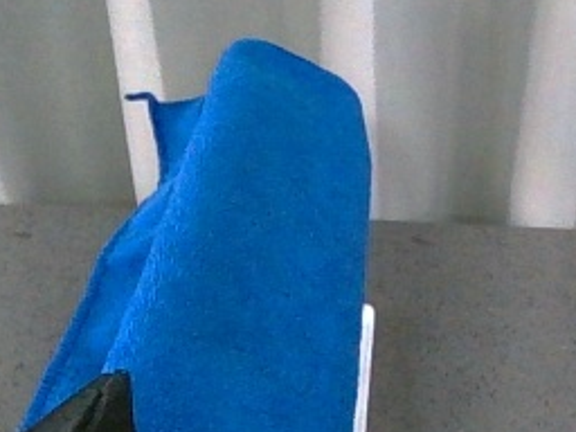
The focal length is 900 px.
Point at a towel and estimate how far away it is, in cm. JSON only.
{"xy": [235, 347], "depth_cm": 30.9}
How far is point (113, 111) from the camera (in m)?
0.669
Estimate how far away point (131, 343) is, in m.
0.288
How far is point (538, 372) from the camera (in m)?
0.539
